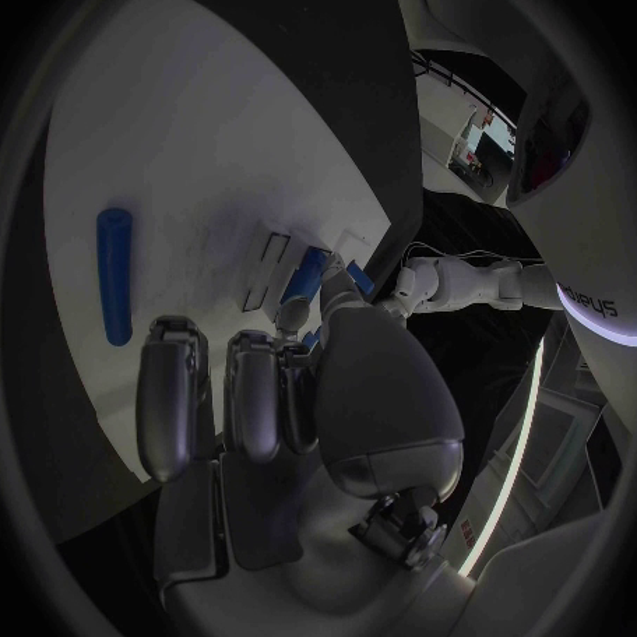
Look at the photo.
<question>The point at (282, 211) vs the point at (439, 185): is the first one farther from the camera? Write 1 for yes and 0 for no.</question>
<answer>0</answer>
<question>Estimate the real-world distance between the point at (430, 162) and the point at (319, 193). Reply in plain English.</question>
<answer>They're about 1702 mm apart.</answer>
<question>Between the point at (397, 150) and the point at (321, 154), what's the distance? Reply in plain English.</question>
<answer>That's roughly 132 mm.</answer>
